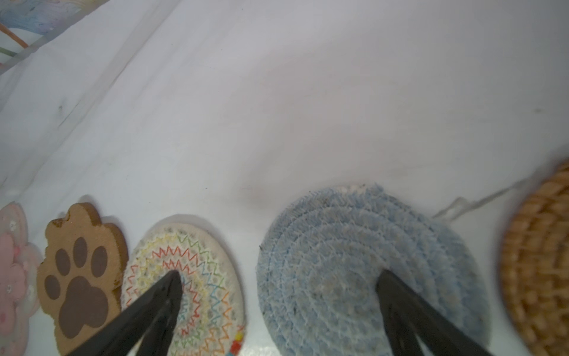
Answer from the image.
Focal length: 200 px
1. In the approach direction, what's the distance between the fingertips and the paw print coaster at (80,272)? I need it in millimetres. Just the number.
56
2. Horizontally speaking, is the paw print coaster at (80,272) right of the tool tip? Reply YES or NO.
NO
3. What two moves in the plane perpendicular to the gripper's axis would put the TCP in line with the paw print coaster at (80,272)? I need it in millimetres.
left by 168, then down by 65
